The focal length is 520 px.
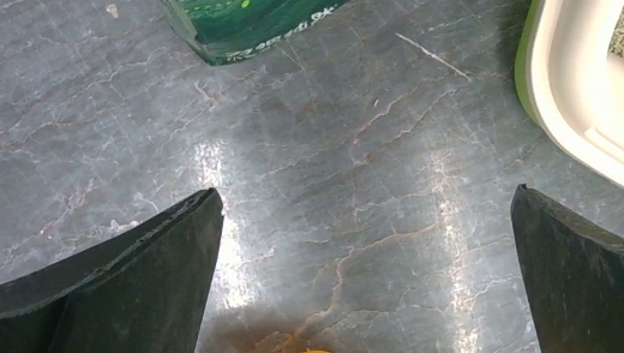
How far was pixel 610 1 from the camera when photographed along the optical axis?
0.292 m

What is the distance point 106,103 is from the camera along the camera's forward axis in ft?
1.224

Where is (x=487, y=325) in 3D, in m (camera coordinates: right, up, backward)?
(0.142, -0.120, -0.413)

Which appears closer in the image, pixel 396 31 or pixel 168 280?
pixel 168 280

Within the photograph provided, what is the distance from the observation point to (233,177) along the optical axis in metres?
0.385

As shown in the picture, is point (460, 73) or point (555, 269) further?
point (460, 73)

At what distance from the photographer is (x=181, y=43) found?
0.372 metres

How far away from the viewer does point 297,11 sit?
30.7cm

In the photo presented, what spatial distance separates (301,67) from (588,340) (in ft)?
1.019

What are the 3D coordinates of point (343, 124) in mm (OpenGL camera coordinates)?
(24, 39, -387)

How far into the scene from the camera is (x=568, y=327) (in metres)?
0.106

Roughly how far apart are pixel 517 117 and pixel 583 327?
0.327 meters

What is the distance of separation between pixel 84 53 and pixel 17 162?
0.283 ft

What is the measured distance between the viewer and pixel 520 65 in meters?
0.364

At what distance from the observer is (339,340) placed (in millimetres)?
404

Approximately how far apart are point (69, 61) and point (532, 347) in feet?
1.353

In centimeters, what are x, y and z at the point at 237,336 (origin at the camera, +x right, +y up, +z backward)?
(-5.3, -11.6, -39.8)

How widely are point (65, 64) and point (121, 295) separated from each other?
12.57 inches

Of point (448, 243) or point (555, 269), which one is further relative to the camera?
point (448, 243)

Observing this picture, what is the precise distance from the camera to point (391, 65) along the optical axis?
0.384m

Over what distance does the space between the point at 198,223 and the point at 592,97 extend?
273mm
